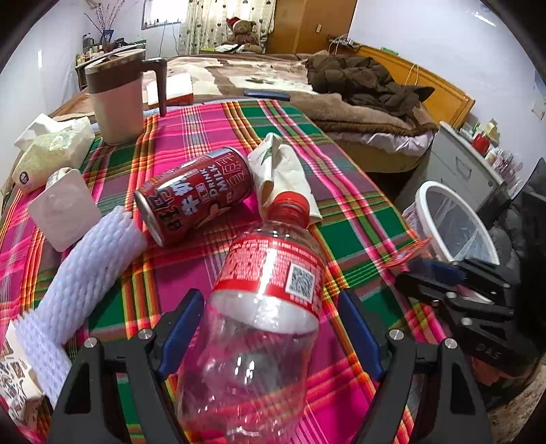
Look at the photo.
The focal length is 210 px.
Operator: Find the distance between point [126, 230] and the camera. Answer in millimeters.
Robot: 123
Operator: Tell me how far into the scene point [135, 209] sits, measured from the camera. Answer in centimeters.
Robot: 16.4
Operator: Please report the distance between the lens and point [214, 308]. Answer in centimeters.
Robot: 9.2
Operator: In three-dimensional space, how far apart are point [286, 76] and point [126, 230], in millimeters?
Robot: 1143
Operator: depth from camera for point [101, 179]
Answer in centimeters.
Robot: 18.3
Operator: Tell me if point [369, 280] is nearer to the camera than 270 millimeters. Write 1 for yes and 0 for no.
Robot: 1
